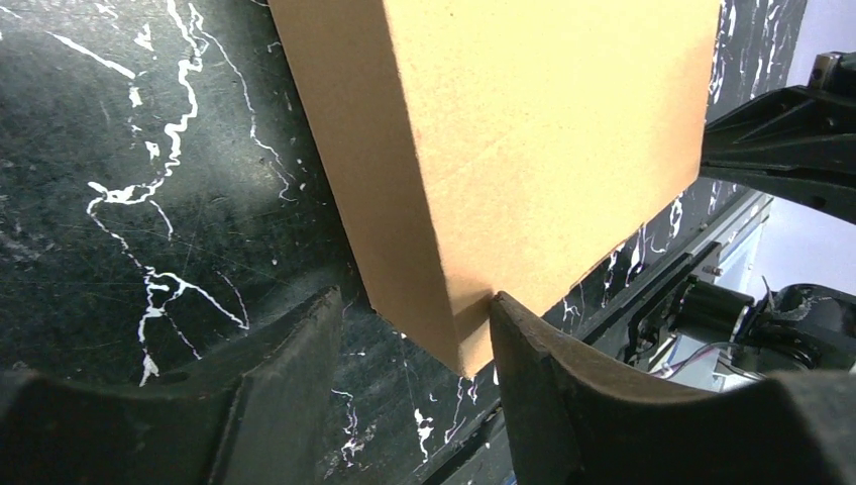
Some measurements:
I need to know whether the cardboard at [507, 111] is less than 20 centimetres from the hand's fingertips. Return JSON.

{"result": true}

